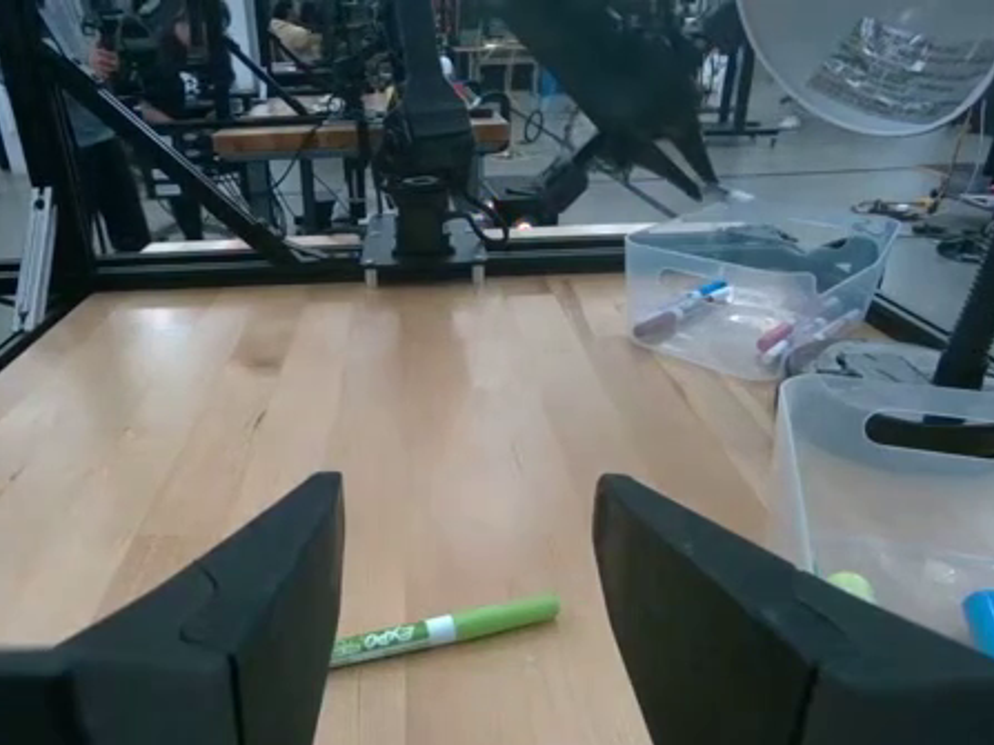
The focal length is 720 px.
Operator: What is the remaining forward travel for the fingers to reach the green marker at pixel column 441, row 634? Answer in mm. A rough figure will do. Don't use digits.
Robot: One hundred fifty-two millimetres
